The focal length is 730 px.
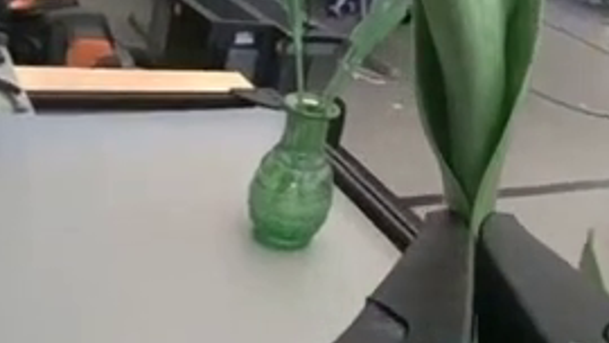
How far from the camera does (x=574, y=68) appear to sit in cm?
463.1

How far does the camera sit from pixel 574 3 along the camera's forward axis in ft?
17.84

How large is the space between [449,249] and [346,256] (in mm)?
595

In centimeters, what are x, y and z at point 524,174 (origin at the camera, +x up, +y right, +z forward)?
(-1.6, 94.0, 302.1)

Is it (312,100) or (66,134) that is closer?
(312,100)

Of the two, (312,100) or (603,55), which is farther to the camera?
(603,55)

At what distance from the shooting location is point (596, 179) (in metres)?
3.15

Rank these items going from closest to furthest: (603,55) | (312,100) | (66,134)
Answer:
(312,100), (66,134), (603,55)

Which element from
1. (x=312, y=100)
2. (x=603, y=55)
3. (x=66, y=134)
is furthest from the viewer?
(x=603, y=55)

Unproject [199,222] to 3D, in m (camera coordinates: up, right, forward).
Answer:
(-0.044, -0.091, 0.684)

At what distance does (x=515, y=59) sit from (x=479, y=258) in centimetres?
3.0

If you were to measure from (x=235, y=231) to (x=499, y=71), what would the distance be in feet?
1.95

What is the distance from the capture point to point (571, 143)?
11.346ft

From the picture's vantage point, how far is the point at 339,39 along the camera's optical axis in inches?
101.57

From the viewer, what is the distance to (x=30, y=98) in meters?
0.81

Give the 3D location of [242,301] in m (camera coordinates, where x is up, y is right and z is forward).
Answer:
(-0.100, -0.046, 0.592)

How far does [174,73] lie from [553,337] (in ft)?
3.17

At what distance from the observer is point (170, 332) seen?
1.793ft

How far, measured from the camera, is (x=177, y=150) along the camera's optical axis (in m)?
0.80

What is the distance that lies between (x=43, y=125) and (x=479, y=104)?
743 millimetres

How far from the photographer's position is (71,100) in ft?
2.73

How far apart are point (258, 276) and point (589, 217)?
2465mm
